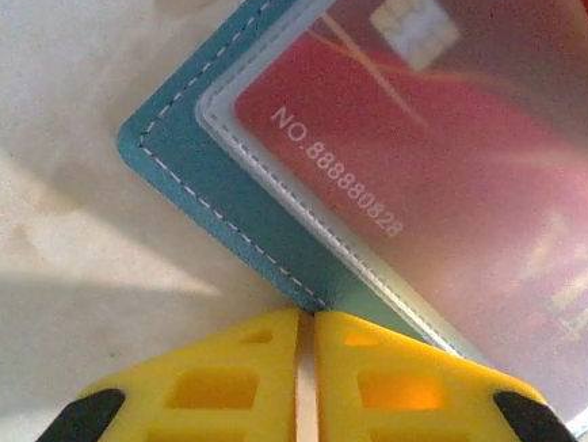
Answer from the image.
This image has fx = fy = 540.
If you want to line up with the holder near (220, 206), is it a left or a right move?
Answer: left
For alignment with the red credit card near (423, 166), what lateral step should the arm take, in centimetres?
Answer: Roughly 2 centimetres right.
